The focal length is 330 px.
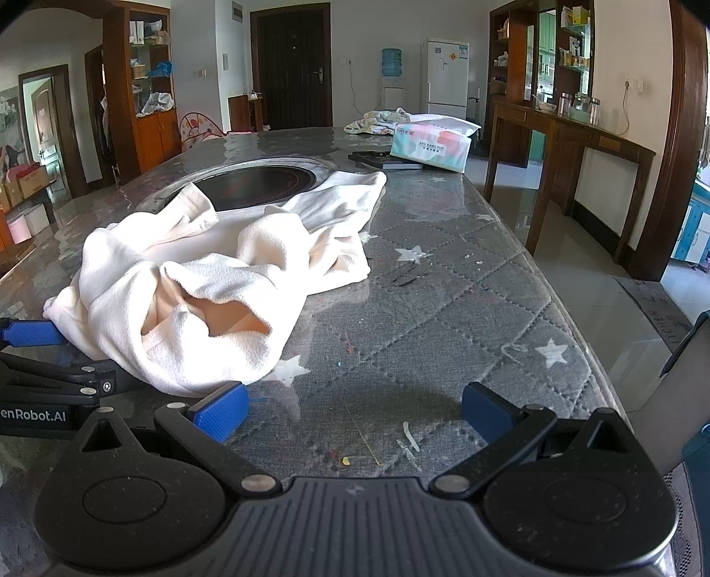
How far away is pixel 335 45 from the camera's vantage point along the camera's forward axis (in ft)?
10.462

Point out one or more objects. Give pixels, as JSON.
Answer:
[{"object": "wooden sideboard", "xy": [577, 147]}]

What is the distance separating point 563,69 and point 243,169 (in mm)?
2977

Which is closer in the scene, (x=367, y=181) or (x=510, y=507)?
(x=510, y=507)

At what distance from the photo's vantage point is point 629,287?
1.388 metres

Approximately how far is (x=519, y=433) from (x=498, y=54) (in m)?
4.581

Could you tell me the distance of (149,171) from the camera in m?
0.625

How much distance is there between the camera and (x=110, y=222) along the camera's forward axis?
0.375 meters

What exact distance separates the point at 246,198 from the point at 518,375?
1.230 ft

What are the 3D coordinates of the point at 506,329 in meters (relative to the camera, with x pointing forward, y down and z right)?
(0.191, 0.014, 0.095)

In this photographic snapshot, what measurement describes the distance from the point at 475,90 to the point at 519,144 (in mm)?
907

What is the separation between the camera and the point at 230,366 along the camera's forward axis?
0.465ft

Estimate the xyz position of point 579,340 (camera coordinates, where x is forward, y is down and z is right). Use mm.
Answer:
(181, 22, 149)

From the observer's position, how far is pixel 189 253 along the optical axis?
0.866 feet

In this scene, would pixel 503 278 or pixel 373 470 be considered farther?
pixel 503 278

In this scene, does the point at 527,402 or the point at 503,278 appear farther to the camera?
the point at 503,278

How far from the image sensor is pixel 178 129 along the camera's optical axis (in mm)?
2989

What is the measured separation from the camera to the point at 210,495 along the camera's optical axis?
0.049 metres
